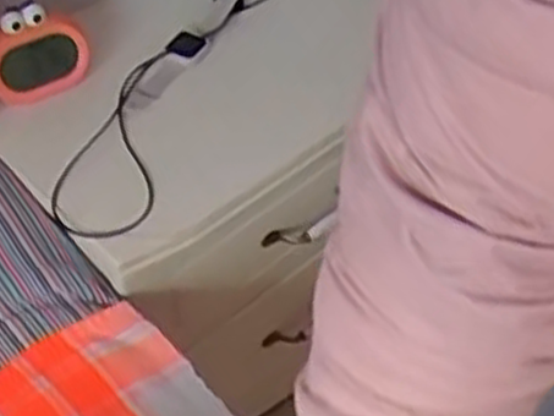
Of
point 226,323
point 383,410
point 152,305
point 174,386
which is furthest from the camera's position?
point 226,323

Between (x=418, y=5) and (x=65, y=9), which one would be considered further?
(x=65, y=9)

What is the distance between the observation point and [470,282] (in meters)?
0.311

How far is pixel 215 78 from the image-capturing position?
41.55 inches

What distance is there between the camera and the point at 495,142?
11.22 inches

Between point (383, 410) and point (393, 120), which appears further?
point (383, 410)

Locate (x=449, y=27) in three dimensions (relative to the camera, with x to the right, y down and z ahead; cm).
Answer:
(5.0, -5.3, 28.8)

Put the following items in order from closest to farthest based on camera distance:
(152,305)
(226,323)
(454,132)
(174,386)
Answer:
1. (454,132)
2. (174,386)
3. (152,305)
4. (226,323)

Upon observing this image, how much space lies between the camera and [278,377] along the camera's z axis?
1.263m

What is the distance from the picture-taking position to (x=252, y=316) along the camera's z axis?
1.135 m

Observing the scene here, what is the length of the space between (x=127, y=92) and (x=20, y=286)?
252 mm

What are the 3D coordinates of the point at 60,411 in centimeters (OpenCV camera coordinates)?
(-18.2, 17.1, 80.4)

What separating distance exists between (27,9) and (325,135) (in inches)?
12.80

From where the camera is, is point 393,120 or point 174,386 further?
point 174,386

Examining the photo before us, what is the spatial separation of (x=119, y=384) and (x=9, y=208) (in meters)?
0.204

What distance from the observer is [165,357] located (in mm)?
863

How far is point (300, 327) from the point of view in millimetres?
1203

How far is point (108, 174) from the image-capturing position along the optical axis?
37.82 inches

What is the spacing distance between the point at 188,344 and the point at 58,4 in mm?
396

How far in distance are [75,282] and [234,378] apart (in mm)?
360

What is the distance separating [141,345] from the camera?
2.829ft

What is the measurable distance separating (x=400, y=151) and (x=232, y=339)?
848 mm

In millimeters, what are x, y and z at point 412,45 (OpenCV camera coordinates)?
(41, -49, 299)
